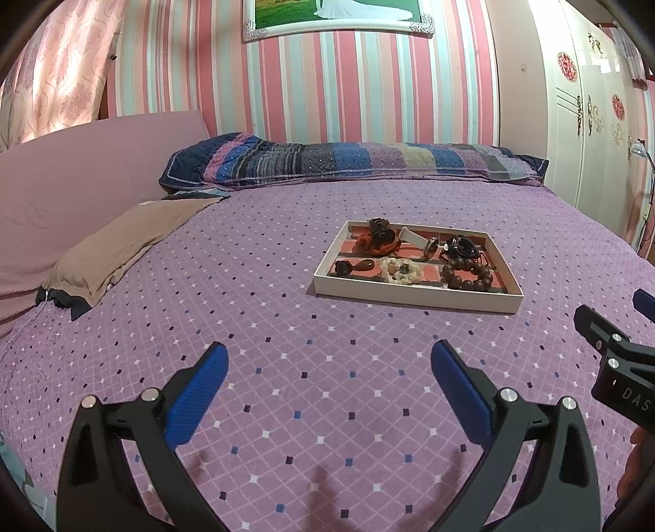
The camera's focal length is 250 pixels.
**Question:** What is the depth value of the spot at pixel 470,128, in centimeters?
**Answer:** 146.3 centimeters

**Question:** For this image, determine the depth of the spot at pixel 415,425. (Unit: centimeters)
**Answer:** 19.6 centimeters

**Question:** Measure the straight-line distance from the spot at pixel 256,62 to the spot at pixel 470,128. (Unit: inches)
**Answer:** 64.9 inches

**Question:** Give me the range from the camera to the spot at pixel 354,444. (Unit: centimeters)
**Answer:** 18.8 centimeters

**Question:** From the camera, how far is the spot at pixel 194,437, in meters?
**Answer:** 0.186 meters

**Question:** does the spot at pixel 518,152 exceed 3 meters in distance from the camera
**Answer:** No

